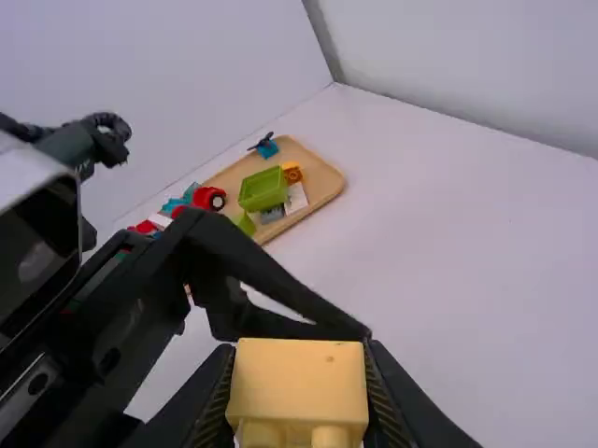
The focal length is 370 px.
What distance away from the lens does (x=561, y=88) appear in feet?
1.235

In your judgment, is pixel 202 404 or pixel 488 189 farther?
pixel 488 189

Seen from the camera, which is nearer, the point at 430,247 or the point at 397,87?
the point at 430,247

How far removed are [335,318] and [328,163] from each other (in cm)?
43.3

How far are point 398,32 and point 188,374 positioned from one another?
56.1 cm

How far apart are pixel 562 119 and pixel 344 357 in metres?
0.438

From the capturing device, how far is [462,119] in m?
0.544

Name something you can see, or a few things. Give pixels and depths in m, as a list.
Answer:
- yellow block (299, 386): 0.084 m

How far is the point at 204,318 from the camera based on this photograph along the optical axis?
0.430 meters

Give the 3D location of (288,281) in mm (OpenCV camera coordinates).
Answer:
(-4, 20, 138)

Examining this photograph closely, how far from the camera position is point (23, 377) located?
4.05 inches

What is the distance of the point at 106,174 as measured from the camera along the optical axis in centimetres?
73.1

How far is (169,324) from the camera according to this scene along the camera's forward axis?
149 millimetres

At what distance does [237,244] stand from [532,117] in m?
0.435

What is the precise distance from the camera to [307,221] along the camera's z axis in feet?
1.587

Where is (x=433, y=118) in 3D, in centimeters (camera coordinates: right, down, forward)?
(19.7, -16.4, 54.1)

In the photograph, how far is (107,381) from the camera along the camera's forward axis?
0.117 meters
